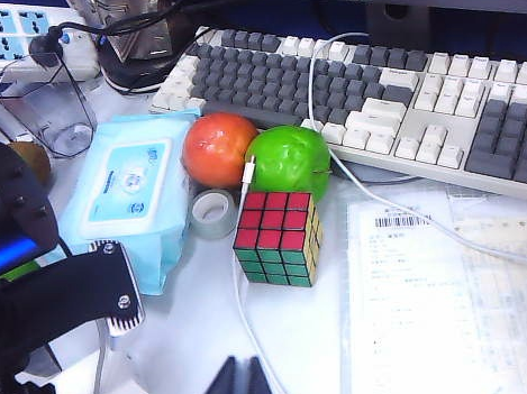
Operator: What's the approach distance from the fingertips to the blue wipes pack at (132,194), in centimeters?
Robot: ~33.5 cm.
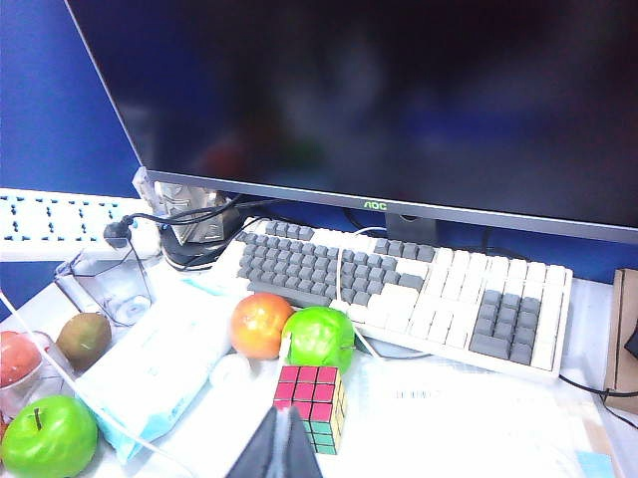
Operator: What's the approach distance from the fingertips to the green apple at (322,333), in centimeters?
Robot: ~28.1 cm.
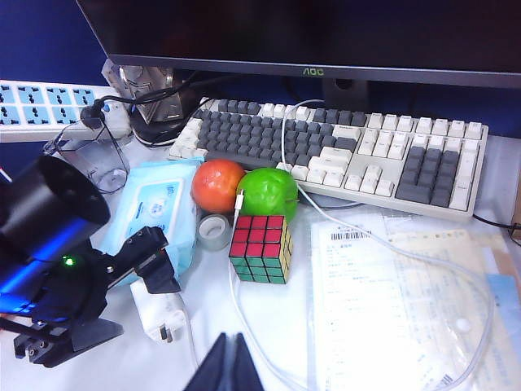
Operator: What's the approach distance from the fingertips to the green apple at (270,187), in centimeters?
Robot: ~32.1 cm.
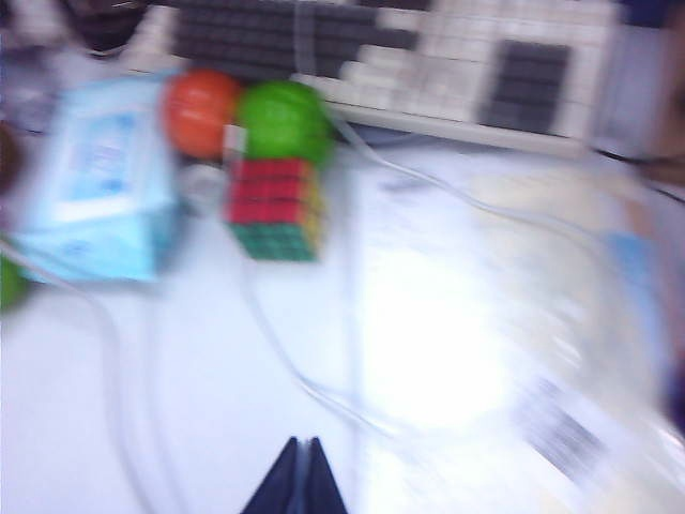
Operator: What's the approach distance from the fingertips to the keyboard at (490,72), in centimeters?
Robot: ~35.2 cm.
